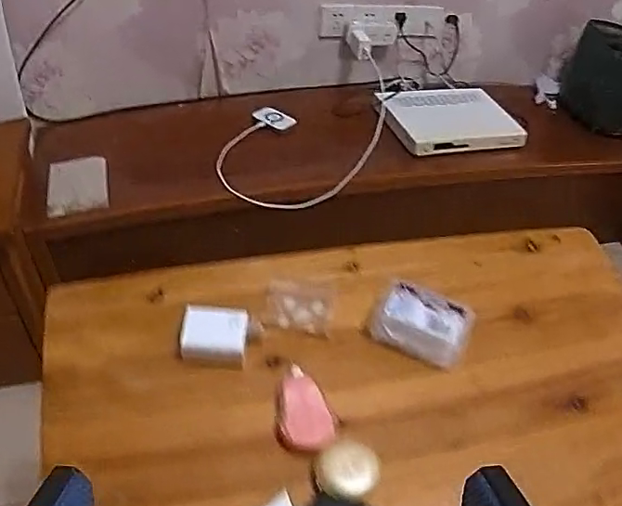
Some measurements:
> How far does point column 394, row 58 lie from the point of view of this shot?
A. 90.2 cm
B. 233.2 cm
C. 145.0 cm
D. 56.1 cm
C
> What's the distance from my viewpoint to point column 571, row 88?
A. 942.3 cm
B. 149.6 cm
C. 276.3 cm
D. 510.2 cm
B
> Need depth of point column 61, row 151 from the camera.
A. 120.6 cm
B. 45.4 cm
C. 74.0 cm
A
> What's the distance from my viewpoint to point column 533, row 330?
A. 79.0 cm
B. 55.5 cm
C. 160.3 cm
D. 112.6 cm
B
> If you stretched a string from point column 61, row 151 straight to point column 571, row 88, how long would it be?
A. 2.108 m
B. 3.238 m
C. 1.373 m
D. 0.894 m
C
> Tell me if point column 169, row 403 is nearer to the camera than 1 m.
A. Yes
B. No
A
